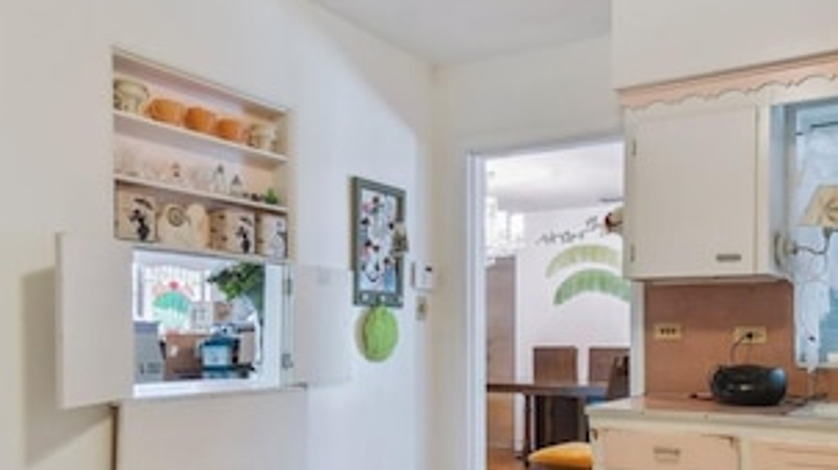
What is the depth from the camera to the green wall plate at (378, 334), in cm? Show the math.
Opposite edges: (378, 305), (378, 363)
Physical size across the view ≈ 25.2 cm
Size in the image = 363 − 305 = 58 px
Focal length ≈ 750 px
Distance from the camera = focal length × physical size ÷ size in the image = 750 × 25.2 ÷ 58 = 325.9 cm
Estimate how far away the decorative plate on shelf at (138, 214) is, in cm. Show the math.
Opposite edges: (135, 189), (135, 242)
Physical size across the view ≈ 16.6 cm
Size in the image = 242 − 189 = 53 px
Distance from the camera = focal length × physical size ÷ size in the image = 750 × 16.6 ÷ 53 = 234.9 cm
